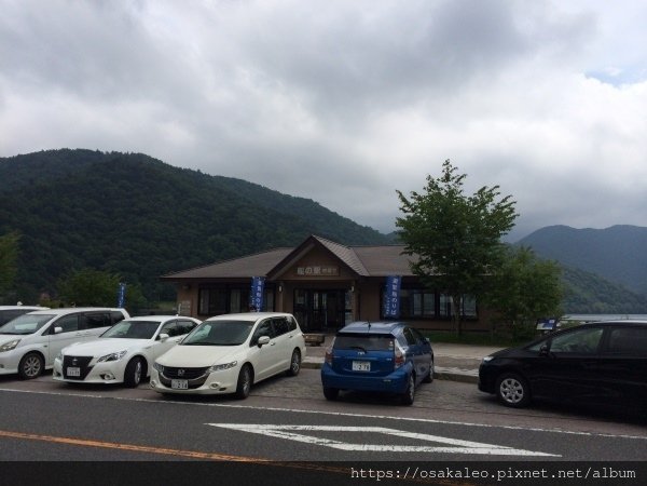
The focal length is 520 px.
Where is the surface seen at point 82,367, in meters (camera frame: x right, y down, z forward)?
(-4.86, 2.51, 10.48)

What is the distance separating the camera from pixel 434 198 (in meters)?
22.0

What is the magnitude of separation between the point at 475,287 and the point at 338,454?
16.0 metres

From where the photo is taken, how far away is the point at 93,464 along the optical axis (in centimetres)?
539

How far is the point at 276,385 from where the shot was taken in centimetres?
1123

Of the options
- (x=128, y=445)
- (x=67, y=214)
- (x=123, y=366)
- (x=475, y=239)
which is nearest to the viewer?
(x=128, y=445)

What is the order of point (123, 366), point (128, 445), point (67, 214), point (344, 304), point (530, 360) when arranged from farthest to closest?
1. point (67, 214)
2. point (344, 304)
3. point (123, 366)
4. point (530, 360)
5. point (128, 445)

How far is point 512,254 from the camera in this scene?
70.3ft

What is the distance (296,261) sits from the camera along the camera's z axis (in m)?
24.6

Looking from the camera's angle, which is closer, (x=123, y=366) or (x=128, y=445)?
(x=128, y=445)

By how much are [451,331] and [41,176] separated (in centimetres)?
6106

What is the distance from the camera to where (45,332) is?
12.5 m

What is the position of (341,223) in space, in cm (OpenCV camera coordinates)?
(225, -253, 6575)

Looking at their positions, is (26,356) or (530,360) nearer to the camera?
(530,360)

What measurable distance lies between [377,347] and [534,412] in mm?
2860

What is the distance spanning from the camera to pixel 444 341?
21125 millimetres

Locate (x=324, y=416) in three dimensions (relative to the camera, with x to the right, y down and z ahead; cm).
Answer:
(1, 272, 815)

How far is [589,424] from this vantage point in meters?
7.91

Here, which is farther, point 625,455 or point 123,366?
point 123,366

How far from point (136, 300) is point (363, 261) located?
55.8ft

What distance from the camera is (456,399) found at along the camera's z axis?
32.5 ft

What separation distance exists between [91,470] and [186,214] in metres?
49.0

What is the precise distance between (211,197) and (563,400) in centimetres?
5242
